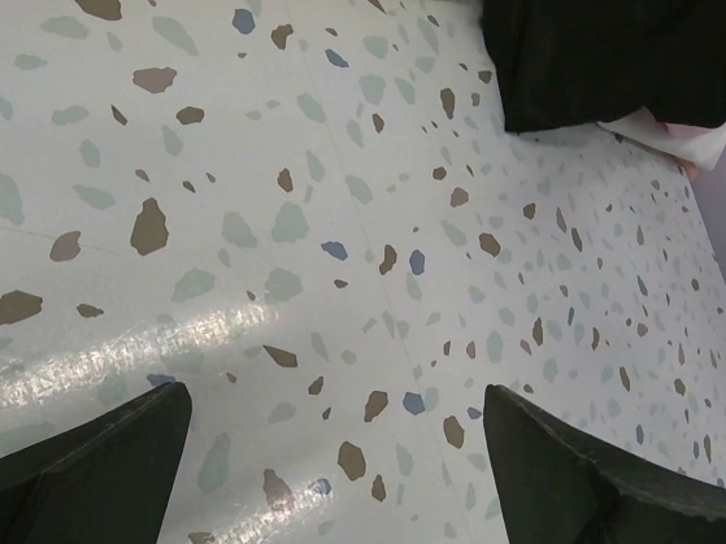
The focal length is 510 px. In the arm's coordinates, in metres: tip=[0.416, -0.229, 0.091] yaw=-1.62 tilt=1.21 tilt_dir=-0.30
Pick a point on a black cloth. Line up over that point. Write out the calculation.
Black cloth: pixel (578, 60)
Going straight down, the gripper lands at: (234, 416)
Offset right in the image ≈ 0.230 m
Offset up in the image ≈ 0.271 m
Image right, in the arm's axes = (cos(yaw), sin(yaw)) = (cos(-1.62), sin(-1.62)) = (-0.049, -0.999)
Image up, in the arm's axes = (-sin(yaw), cos(yaw)) = (0.999, -0.049)
Move = offset right * image right + offset up * image up = 0.230 * (-0.049, -0.999) + 0.271 * (0.999, -0.049) = (0.259, -0.243) m
New position = tip + move = (0.416, -0.229) + (0.259, -0.243) = (0.675, -0.472) m
Distance to move = sqrt(0.259^2 + (-0.243)^2) = 0.355 m
Lined up to begin with (within 0.02 m)? 0.355 >= 0.02, so no
